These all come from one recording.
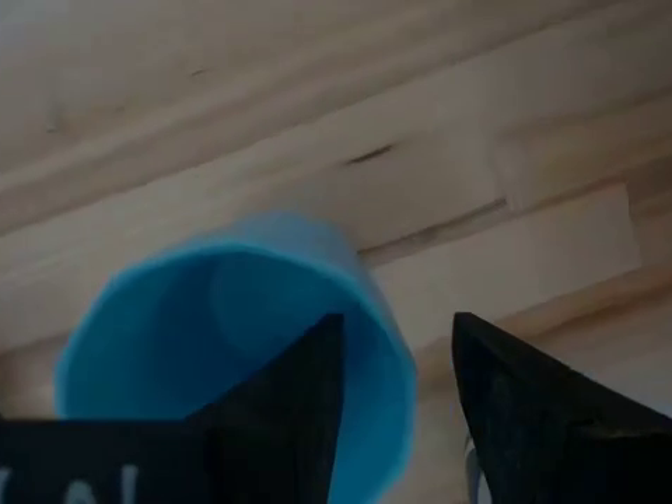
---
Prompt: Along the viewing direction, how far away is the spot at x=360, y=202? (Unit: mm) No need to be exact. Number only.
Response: 194

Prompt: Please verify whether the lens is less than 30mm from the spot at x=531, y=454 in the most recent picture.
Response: nope

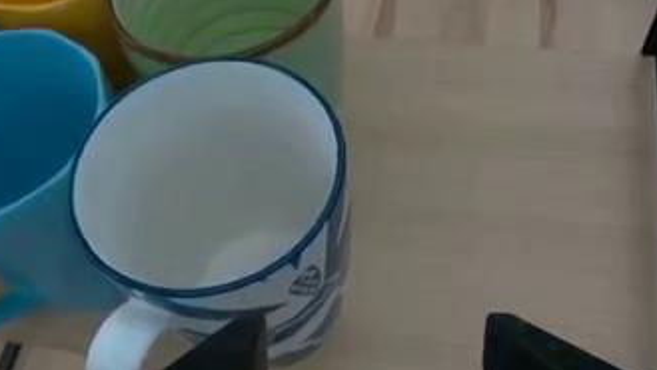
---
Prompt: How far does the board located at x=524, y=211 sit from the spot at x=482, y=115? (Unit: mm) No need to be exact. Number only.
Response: 57

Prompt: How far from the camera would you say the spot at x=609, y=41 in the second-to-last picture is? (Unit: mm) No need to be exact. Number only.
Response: 175

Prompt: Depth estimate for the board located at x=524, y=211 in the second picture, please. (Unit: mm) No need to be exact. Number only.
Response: 293

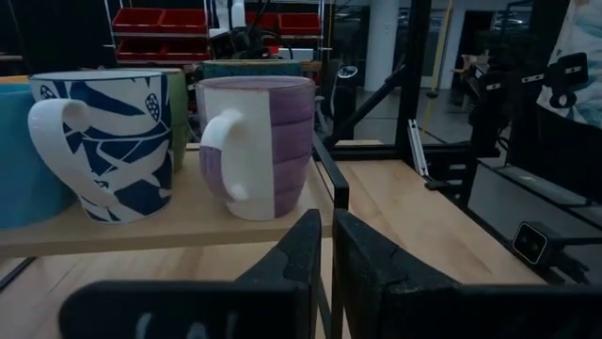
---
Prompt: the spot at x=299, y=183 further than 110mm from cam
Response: yep

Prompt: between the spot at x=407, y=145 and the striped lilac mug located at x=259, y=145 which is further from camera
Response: spot at x=407, y=145

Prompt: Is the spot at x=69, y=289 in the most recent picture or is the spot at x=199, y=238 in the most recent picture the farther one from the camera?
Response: spot at x=69, y=289 in the most recent picture

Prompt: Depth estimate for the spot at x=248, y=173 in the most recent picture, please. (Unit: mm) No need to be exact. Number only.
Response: 208

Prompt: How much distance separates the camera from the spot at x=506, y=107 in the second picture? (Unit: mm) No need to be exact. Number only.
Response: 325

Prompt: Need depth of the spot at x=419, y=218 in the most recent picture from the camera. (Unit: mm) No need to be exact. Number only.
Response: 530

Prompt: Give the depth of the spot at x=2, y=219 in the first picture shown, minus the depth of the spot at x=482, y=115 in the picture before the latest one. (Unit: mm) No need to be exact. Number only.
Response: -127

